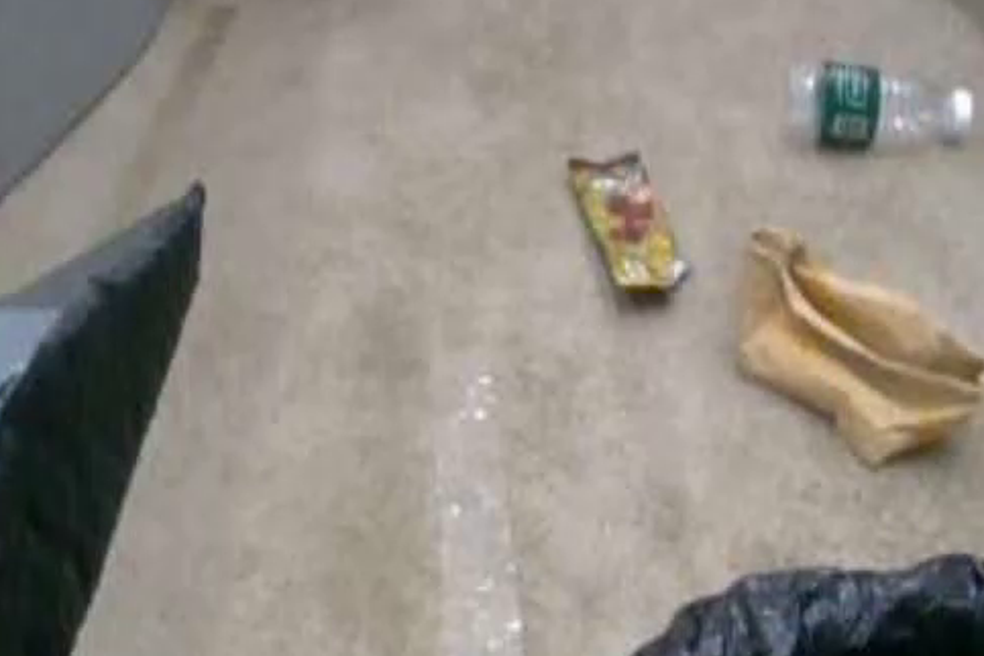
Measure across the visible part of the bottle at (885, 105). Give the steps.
Real size ≈ 17.5 cm
Edge pixels: (789, 105), (972, 105)
Size in pixels = 972 - 789 = 183 px
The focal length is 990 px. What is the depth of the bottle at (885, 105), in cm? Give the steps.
Depth = focal length * real size / size in pixels = 990 * 17.5 / 183 = 94.7 cm
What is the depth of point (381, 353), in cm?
78.7
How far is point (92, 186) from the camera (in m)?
1.01
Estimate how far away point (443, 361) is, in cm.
77.9
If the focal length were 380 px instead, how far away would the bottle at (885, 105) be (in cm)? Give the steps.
Depth = focal length * real size / size in pixels = 380 * 17.5 / 183 = 36.3 cm
